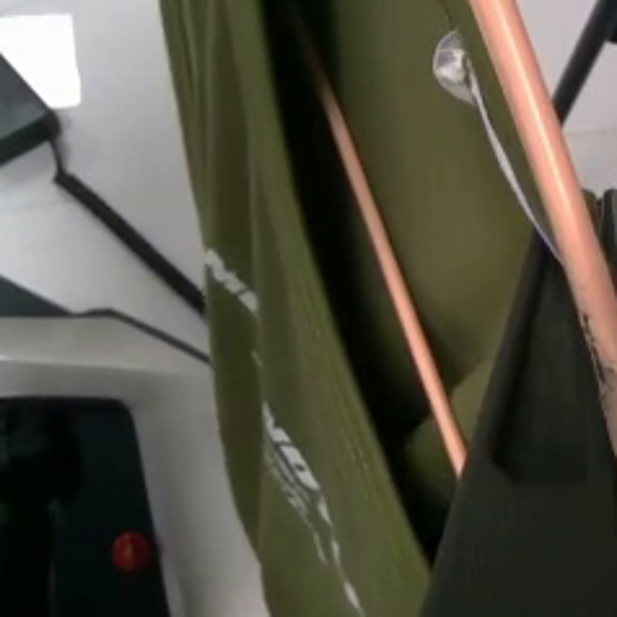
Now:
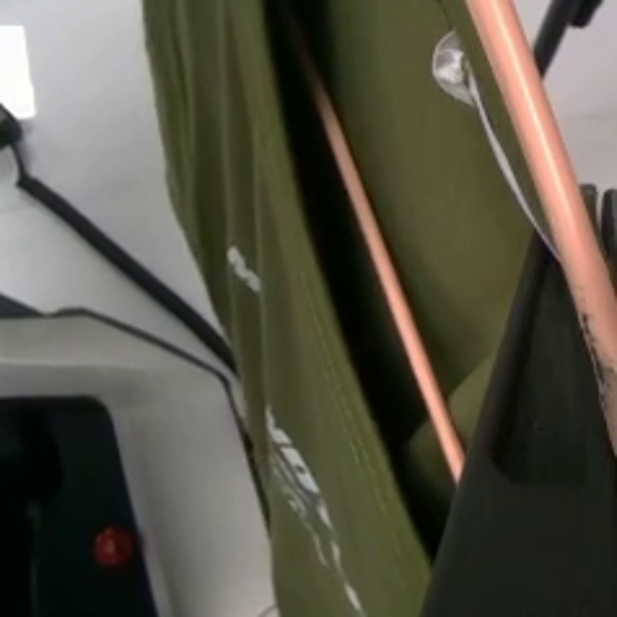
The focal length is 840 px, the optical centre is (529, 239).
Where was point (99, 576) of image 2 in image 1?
[116, 579]
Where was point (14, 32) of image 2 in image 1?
[58, 28]
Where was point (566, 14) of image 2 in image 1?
[604, 30]
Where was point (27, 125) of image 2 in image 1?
[66, 121]
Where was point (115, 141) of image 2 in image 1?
[152, 139]
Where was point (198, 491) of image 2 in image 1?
[217, 498]
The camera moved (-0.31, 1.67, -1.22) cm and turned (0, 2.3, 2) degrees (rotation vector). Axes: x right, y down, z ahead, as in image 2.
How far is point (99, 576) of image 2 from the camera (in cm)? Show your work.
Match in image 1: (116, 579)
Lens distortion: too large to triangulate
Estimated depth ≈ 68.5 cm
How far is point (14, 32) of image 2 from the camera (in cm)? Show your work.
Match in image 1: (58, 28)
Lens distortion: too large to triangulate
Estimated depth ≈ 116.6 cm
